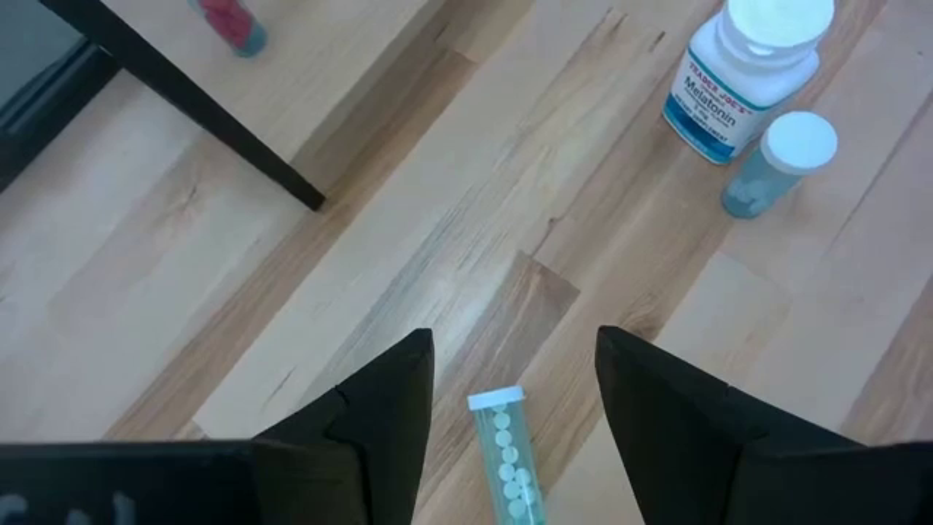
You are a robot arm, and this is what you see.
1. How should the TCP move, along its own three axes, to reach the white bottle near 750,64?
Right: 105 mm, up: 68 mm and forward: 114 mm
2. For the fingers to point straight at the small teal bottle near 795,152, how much horizontal and vertical travel is needed?
Right: 122 mm and up: 34 mm
3. How much does the wrist need to advance for the fingertips to be even with the small teal bottle near 795,152?
Approximately 100 mm
